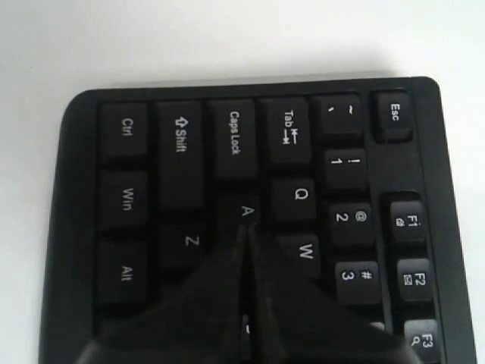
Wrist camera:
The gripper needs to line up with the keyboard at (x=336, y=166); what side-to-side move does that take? Probably 1.2 inches right.
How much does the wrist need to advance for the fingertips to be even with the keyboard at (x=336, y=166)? 0.8 inches ahead.
